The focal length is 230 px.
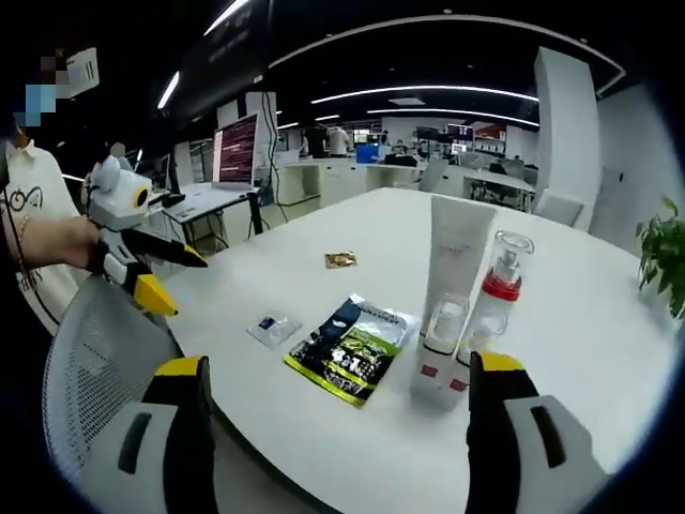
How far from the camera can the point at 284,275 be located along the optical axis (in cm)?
44.4

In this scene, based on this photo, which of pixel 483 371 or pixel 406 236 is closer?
pixel 483 371

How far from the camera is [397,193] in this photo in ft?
3.559

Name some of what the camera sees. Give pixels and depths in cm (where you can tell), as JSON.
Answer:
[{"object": "tall white tube", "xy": [458, 252], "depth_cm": 18.4}, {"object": "small gold packet", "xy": [340, 259], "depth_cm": 49.2}, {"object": "white desk", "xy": [599, 321]}, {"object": "dark green-and-yellow pouch", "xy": [353, 348], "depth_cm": 26.9}, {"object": "red collar", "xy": [498, 289], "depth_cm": 15.7}, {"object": "small clear sachet", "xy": [275, 328]}]

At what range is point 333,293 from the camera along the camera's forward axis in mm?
385

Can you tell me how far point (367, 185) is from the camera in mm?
2756

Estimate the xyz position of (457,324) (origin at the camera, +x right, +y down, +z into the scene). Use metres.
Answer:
(0.092, 0.052, 0.153)

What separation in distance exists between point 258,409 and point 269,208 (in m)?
3.907

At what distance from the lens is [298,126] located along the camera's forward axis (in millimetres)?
4980

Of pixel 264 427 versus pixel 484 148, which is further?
pixel 484 148

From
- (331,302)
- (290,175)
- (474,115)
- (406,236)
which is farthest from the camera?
(474,115)

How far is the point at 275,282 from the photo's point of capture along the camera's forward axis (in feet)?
1.393

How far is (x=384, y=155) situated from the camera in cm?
284.4

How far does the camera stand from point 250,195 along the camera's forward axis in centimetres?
62.0

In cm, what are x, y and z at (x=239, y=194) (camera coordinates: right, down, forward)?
(-29.5, -18.7, 60.5)

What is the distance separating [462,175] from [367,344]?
237.1 centimetres

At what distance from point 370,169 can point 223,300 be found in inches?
105.52

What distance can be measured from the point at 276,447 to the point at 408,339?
0.209 metres
